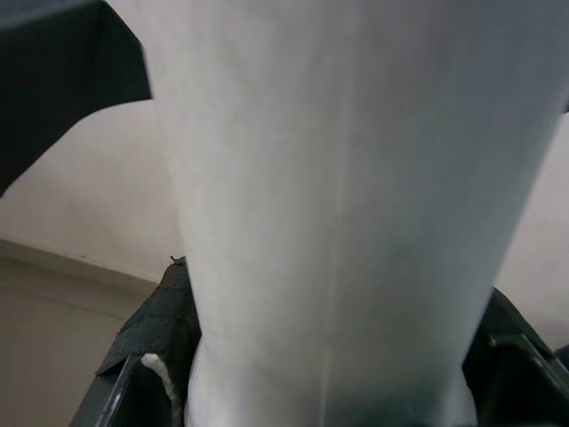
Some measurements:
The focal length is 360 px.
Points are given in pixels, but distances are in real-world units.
[request] I want to know how far the spot at 539,346 is from the spot at 424,140. Answer in a sentence.
[reply] The estimated distance from the spot at 424,140 to the spot at 539,346 is 1.8 inches.
[request] How far is the spot at 539,346 from where the picture was taken? Answer in a sentence.
[reply] From the viewpoint of this photo, the spot at 539,346 is 2.5 inches away.
[request] Work out how much farther the spot at 503,362 lies from the camera than the spot at 303,15 does. Answer in a sentence.
[reply] The depth of the spot at 503,362 exceeds that of the spot at 303,15 by 0.8 inches.
[request] Checking: how far is the spot at 424,140 from my camera right now? Answer in a sentence.
[reply] Judging by eye, the spot at 424,140 is 2.0 inches from the camera.
[request] How far is the spot at 320,261 from me, looking through this camera? Answer in a sentence.
[reply] The camera's distance to the spot at 320,261 comes out to 2.2 inches.
[request] Estimate the distance between the camera and the spot at 257,413. Answer in a sentence.
[reply] The range from the camera to the spot at 257,413 is 2.4 inches.
